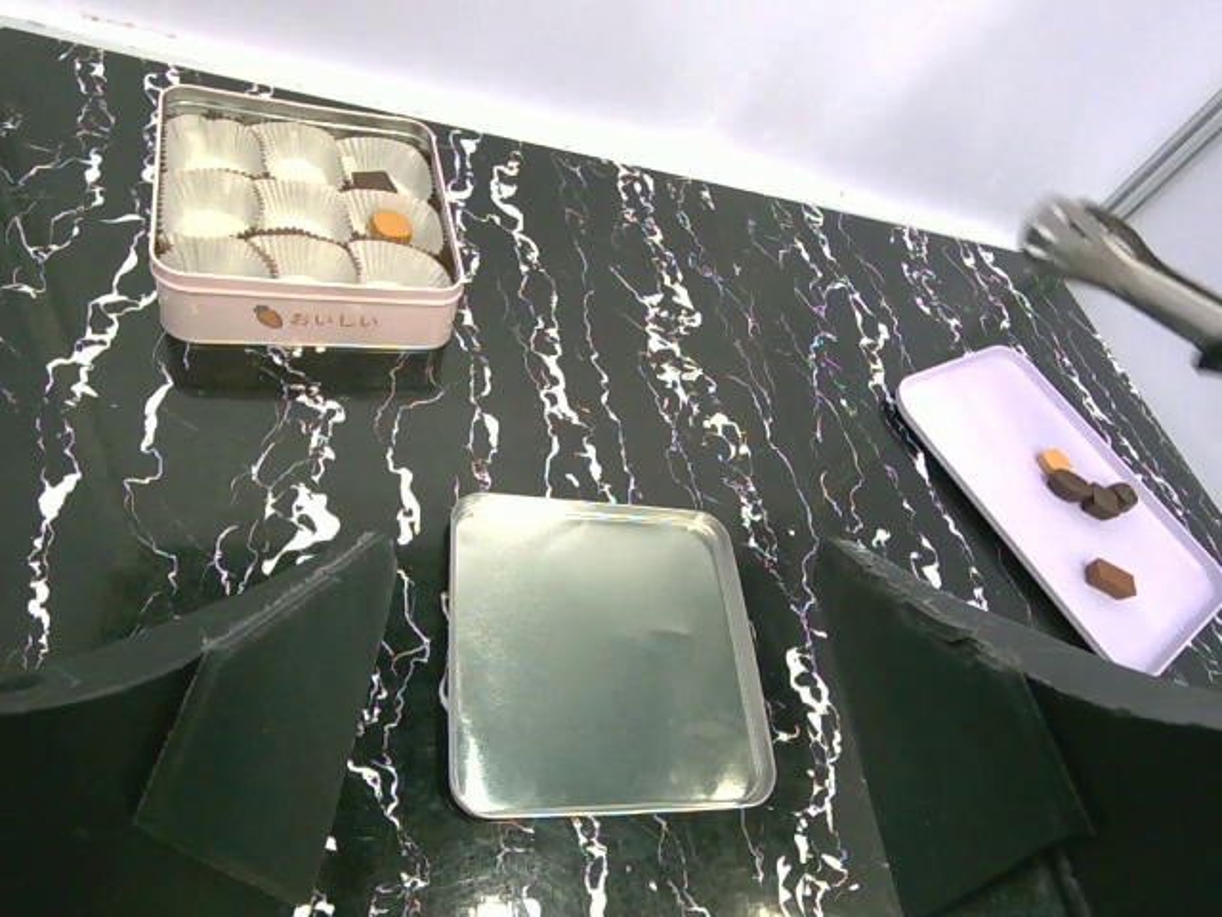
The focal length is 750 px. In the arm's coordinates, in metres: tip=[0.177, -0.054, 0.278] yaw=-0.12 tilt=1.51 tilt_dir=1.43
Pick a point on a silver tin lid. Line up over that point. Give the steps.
Silver tin lid: pixel (602, 660)
Spot straight below the gripper: (421, 822)
Error right in the image ≈ 0.088 m
Error up in the image ≈ 0.094 m
Image right, in the arm's axes = (cos(yaw), sin(yaw)) = (cos(-0.12), sin(-0.12)) = (0.993, -0.120)
Image up, in the arm's axes = (-sin(yaw), cos(yaw)) = (0.120, 0.993)
Move = error right × image right + error up × image up = 0.088 × (0.993, -0.120) + 0.094 × (0.120, 0.993) = (0.099, 0.083) m
Goal = tip + move = (0.177, -0.054) + (0.099, 0.083) = (0.276, 0.029) m
Length of the move = √(0.099² + 0.083²) = 0.129 m
Lined up to begin with (within 0.02 m)? 0.129 ≥ 0.02, so no
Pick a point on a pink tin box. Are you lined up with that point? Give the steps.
Pink tin box: pixel (306, 318)
Spot straight below the gripper: (421, 822)
Error right in the image ≈ -0.121 m
Error up in the image ≈ 0.276 m
Image right, in the arm's axes = (cos(yaw), sin(yaw)) = (cos(-0.12), sin(-0.12)) = (0.993, -0.120)
Image up, in the arm's axes = (-sin(yaw), cos(yaw)) = (0.120, 0.993)
Move = error right × image right + error up × image up = -0.121 × (0.993, -0.120) + 0.276 × (0.120, 0.993) = (-0.087, 0.289) m
Goal = tip + move = (0.177, -0.054) + (-0.087, 0.289) = (0.090, 0.235) m
Length of the move = √((-0.087)² + 0.289²) = 0.302 m
Lined up (within 0.02 m)? 0.302 ≥ 0.02, so no
